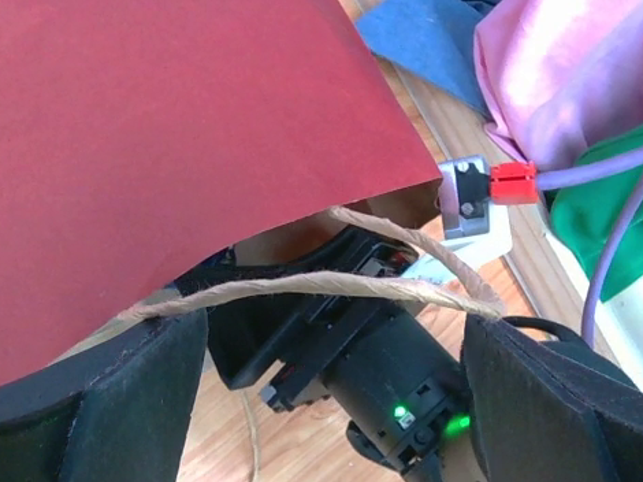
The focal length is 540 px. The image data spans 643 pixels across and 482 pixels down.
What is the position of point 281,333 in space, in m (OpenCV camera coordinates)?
(-0.018, 0.042, 0.244)

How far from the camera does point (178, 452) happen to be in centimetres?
12.7

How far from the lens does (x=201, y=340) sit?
14.6cm

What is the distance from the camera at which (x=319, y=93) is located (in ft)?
0.856

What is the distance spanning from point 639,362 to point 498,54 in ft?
1.078

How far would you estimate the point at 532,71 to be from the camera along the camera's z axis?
35.2 centimetres

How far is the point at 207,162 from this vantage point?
226 mm

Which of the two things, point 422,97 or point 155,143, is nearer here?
point 155,143

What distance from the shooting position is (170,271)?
0.675 feet

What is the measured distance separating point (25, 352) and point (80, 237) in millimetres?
44

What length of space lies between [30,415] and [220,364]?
192 mm

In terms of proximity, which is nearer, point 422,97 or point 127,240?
point 127,240

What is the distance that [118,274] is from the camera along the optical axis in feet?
0.655

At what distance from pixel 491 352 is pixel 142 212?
146mm

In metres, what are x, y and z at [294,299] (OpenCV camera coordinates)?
(-0.012, 0.027, 0.247)

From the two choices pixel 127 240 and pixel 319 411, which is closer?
pixel 127 240

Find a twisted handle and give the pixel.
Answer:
[300,289]

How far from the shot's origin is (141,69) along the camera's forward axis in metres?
0.234
